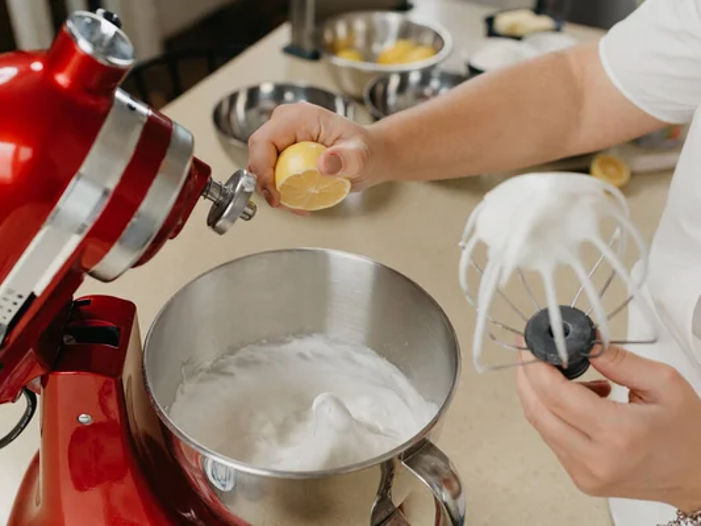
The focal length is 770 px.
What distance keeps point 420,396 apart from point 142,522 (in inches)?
11.2

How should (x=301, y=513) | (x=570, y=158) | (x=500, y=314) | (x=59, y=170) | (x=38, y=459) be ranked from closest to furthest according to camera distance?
1. (x=59, y=170)
2. (x=301, y=513)
3. (x=38, y=459)
4. (x=500, y=314)
5. (x=570, y=158)

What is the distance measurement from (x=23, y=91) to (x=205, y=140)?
0.83 m

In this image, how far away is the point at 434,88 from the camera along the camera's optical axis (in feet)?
4.77

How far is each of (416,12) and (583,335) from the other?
1431 mm

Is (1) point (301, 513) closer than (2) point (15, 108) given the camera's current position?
No

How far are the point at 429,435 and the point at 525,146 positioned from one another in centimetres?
50

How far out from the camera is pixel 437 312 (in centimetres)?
71

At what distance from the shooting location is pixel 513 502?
0.80m

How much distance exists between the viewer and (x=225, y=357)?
0.80 meters

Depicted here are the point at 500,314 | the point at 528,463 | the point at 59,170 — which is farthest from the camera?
the point at 500,314

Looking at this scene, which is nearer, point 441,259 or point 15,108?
point 15,108

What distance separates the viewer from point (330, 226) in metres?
1.16

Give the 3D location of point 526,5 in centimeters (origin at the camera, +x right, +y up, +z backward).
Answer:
(52, 76, -229)

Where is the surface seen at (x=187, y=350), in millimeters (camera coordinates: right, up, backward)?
(-160, -86, -756)

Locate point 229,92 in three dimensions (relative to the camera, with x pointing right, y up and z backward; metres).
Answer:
(-0.22, 0.32, -1.43)

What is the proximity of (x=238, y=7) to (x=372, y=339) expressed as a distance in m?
2.85

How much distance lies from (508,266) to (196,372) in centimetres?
38

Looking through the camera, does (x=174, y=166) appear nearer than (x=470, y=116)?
Yes

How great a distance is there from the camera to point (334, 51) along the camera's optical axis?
1.59m

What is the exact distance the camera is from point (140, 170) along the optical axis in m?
0.51

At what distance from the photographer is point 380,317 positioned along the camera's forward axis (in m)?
0.78

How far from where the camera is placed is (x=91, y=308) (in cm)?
67
